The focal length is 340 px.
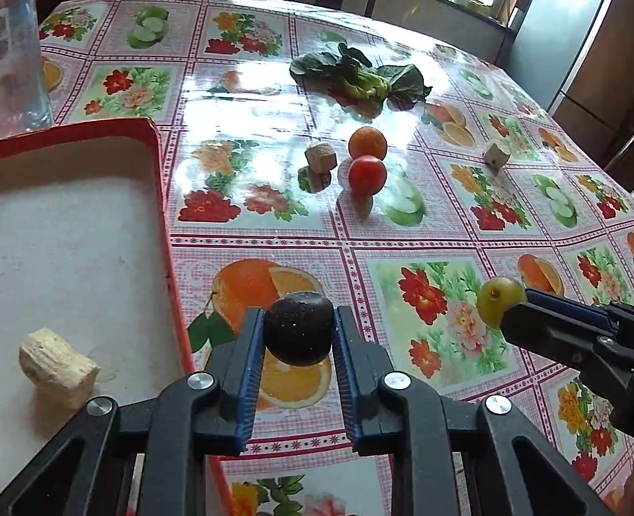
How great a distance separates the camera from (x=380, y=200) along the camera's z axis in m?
0.27

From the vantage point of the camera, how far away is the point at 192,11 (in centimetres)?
33.6

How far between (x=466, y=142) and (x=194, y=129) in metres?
0.32

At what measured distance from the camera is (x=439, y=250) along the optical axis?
252 mm

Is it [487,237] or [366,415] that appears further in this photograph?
[487,237]

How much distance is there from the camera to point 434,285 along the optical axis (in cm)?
23.0

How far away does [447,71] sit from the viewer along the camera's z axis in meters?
0.46

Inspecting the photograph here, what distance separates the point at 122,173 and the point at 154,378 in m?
0.15

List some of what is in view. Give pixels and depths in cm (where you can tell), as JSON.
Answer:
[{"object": "red tray", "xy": [155, 177]}, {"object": "dark plum", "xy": [299, 328], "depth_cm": 11.5}]

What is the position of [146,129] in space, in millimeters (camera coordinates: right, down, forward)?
(-125, -92, 213)

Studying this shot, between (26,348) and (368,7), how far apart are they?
1.59 meters

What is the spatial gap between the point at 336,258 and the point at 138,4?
42.6 cm

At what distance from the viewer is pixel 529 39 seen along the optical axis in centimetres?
121.9

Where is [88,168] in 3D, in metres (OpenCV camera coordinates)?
(-0.169, -0.063, 0.203)

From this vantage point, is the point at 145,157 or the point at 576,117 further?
the point at 576,117

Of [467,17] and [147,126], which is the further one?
[467,17]

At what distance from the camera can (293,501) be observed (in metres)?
0.13

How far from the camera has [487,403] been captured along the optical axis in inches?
2.87
